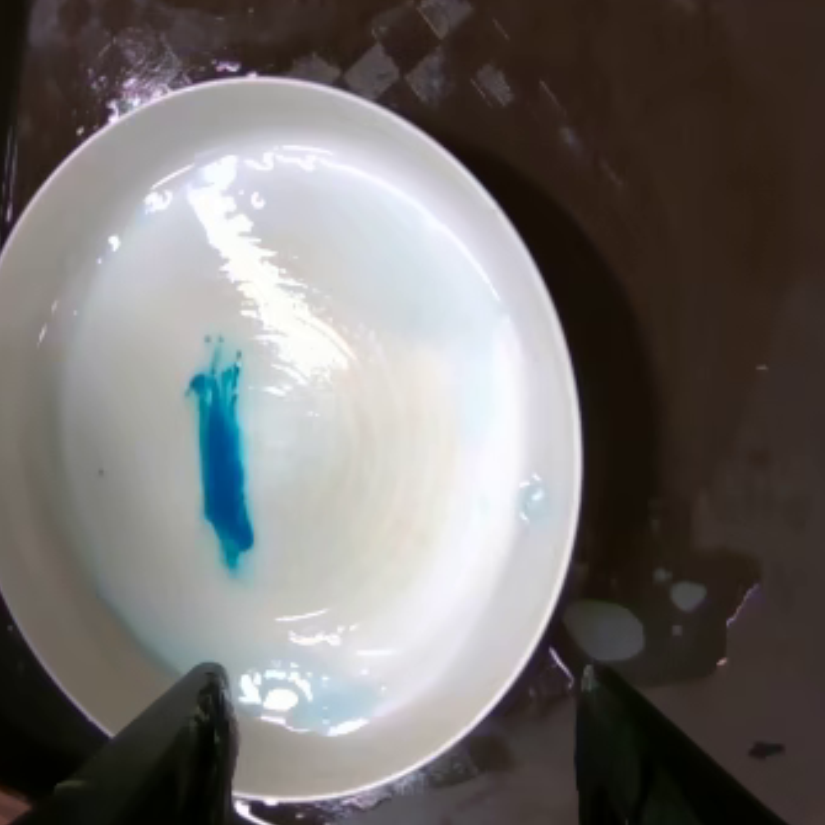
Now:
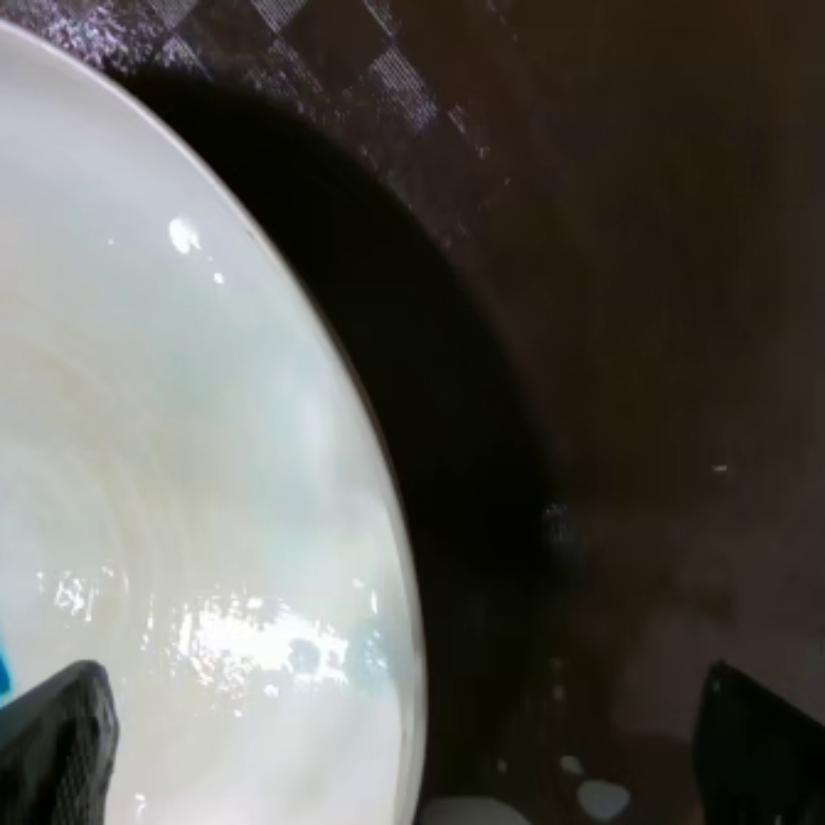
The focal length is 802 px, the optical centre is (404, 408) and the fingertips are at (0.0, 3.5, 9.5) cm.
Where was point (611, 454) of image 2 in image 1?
[693, 361]
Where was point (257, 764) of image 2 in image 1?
[437, 586]
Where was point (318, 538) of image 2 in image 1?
[499, 418]
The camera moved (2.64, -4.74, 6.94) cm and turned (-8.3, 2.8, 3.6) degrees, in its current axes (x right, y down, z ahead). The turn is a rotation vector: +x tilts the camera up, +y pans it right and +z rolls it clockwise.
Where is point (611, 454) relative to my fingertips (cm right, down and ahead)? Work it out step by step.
Same point in image 1: (693, 361)
Lens distortion: small
Without the rotation = (693, 361) rotated by (8.3, -2.8, -3.6) degrees = (648, 227)
Disparity in y = 227 - 454 = -227 px
Pixels from centre = 227 - 408 = -181 px
Depth = (focal length × move down - pixels from centre × move ahead) / disparity = (802 × (-4.74) - (-181) × 6.94) / (-227) = (-3801.48 - (-1256.14)) / (-227) = -2545.34 / (-227) = 11.2 cm
Right of the camera = (x - centre x) × depth / focal length = (611 - 404) × 11.2 / 802 = 2.9 cm
Down from the camera = (y - centre y) × depth / focal length = (454 - 408) × 11.2 / 802 = 0.6 cm
Offset = (right, down, depth) - fingertips = (2.9, 0.6, 11.2) - (0.0, 3.5, 9.5) = (2.9, -2.9, 1.7) cm
If I closed now, would that point be between the fingertips? no
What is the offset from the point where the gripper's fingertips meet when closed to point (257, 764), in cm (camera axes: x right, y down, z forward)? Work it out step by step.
Same point in image 1: (437, 586)
Lens distortion: small
Without the rotation = (437, 586) rotated by (8.3, -2.8, -3.6) degrees = (405, 466)
Disparity in y = 466 - 764 = -298 px
Pixels from centre = 466 - 408 = 58 px
Depth = (focal length × move down - pixels from centre × move ahead) / disparity = (802 × (-4.74) - 58 × 6.94) / (-298) = (-3801.48 - 402.52) / (-298) = -4204 / (-298) = 14.1 cm
Right of the camera = (x - centre x) × depth / focal length = (257 - 404) × 14.1 / 802 = -2.6 cm
Down from the camera = (y - centre y) × depth / focal length = (764 - 408) × 14.1 / 802 = 6.3 cm
Offset = (right, down, depth) - fingertips = (-2.6, 6.3, 14.1) - (0.0, 3.5, 9.5) = (-2.6, 2.8, 4.6) cm
If I closed now, would that point be between the fingertips? no
